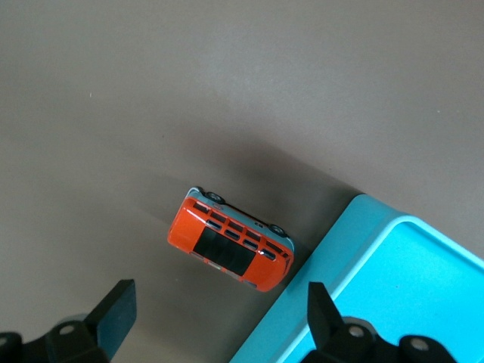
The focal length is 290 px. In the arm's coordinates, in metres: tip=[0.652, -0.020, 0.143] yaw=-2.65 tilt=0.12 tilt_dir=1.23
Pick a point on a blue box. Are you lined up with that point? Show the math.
Blue box: pixel (394, 302)
Spot straight below the gripper: (240, 227)
Error right in the image ~ 0.159 m
Error up in the image ~ -0.094 m
Image right, in the arm's axes = (cos(yaw), sin(yaw)) = (cos(-2.65), sin(-2.65)) = (-0.882, -0.472)
Image up, in the arm's axes = (-sin(yaw), cos(yaw)) = (0.472, -0.882)
Move = error right * image right + error up * image up = 0.159 * (-0.882, -0.472) + (-0.094) * (0.472, -0.882) = (-0.185, 0.008) m
Goal = tip + move = (0.652, -0.020) + (-0.185, 0.008) = (0.467, -0.012) m
Length of the move = sqrt((-0.185)**2 + 0.008**2) = 0.185 m
Lined up (within 0.02 m)? 0.185 >= 0.02, so no
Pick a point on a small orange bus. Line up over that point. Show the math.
Small orange bus: pixel (231, 249)
Spot straight below the gripper: (240, 227)
Error right in the image ~ -0.007 m
Error up in the image ~ -0.017 m
Image right, in the arm's axes = (cos(yaw), sin(yaw)) = (cos(-2.65), sin(-2.65)) = (-0.882, -0.472)
Image up, in the arm's axes = (-sin(yaw), cos(yaw)) = (0.472, -0.882)
Move = error right * image right + error up * image up = -0.007 * (-0.882, -0.472) + (-0.017) * (0.472, -0.882) = (-0.002, 0.018) m
Goal = tip + move = (0.652, -0.020) + (-0.002, 0.018) = (0.650, -0.002) m
Length of the move = sqrt((-0.002)**2 + 0.018**2) = 0.018 m
Lined up before moving (within 0.02 m)? 0.018 < 0.02, so yes
